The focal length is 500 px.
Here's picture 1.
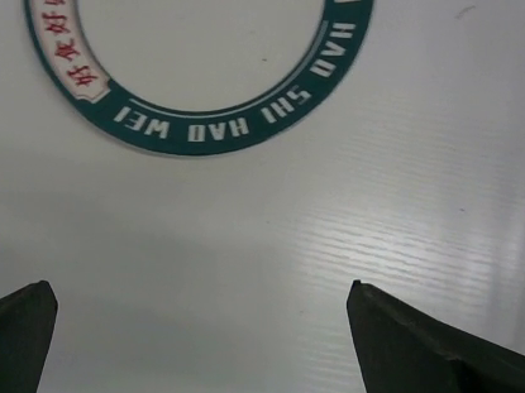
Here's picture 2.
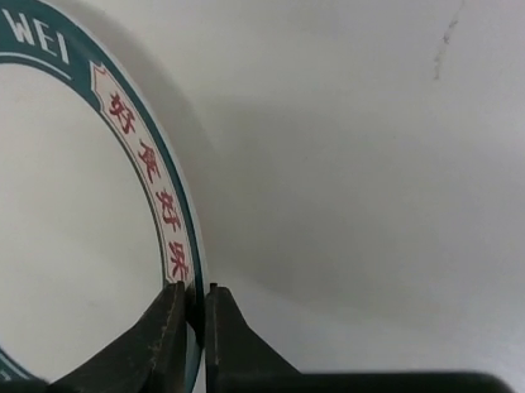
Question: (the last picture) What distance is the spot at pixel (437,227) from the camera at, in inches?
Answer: Roughly 5.2 inches

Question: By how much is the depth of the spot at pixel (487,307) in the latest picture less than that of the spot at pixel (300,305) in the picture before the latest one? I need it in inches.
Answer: 5.2 inches

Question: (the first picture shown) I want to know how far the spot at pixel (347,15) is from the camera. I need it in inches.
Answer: Roughly 10.8 inches

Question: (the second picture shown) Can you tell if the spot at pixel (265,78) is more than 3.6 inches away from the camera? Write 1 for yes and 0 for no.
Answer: 1

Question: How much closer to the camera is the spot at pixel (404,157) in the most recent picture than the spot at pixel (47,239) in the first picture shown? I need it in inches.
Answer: 5.0 inches

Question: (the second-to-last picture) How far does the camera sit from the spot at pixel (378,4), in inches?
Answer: Roughly 10.9 inches

